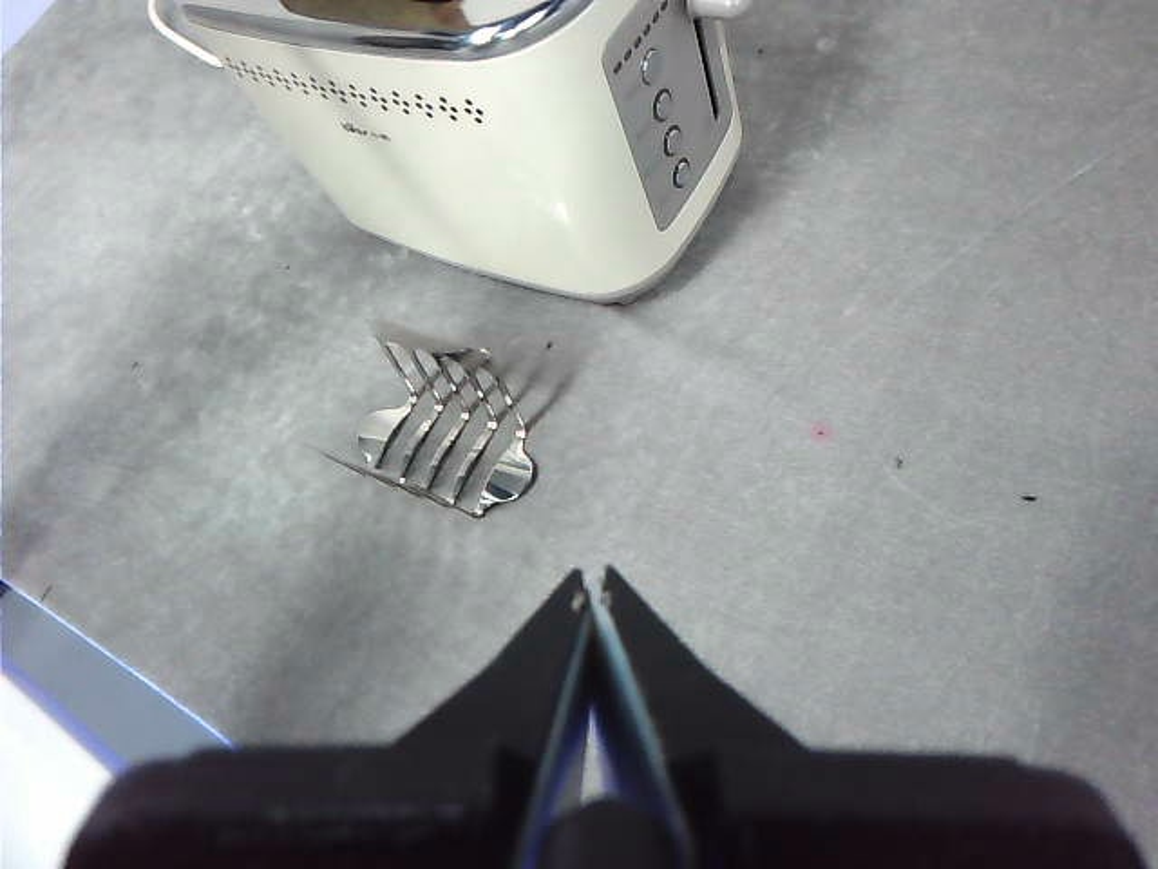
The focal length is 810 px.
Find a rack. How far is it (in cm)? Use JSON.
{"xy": [444, 431], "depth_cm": 44.6}
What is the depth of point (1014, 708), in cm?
30.7
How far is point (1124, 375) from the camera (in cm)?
35.2
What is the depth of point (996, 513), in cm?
34.1
